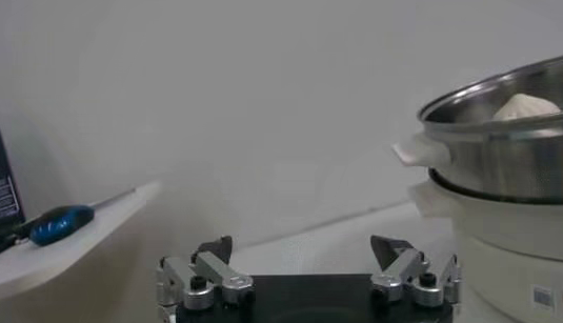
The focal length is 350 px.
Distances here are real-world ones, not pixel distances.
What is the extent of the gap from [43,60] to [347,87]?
2.034 feet

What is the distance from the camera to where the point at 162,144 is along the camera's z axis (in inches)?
28.53

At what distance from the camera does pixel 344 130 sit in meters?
0.687

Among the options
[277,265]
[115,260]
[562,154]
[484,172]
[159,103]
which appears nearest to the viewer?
[562,154]

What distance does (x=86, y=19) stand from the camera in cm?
67.8

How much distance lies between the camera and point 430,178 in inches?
15.69

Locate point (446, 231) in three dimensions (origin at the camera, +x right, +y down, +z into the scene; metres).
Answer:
(0.267, 0.114, 0.554)

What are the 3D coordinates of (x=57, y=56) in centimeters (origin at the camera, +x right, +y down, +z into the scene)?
(-45.6, -21.4, 70.0)

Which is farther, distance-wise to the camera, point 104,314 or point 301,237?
point 104,314

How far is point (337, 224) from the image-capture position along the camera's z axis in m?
0.717

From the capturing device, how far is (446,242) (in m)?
0.529

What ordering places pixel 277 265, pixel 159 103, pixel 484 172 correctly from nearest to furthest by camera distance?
pixel 484 172 < pixel 277 265 < pixel 159 103

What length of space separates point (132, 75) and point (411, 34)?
54.9cm

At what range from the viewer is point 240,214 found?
2.454 ft

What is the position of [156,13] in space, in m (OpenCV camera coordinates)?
(-0.242, -0.286, 0.665)

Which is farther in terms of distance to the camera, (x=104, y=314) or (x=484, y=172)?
(x=104, y=314)

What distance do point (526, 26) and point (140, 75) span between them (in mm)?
733

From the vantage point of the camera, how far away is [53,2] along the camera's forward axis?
2.221ft

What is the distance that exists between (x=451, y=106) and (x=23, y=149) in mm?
847

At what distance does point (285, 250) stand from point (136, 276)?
38.1 cm

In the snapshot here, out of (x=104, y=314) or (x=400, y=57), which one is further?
(x=104, y=314)

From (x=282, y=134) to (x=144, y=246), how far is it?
16.10 inches

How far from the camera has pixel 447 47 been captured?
633mm
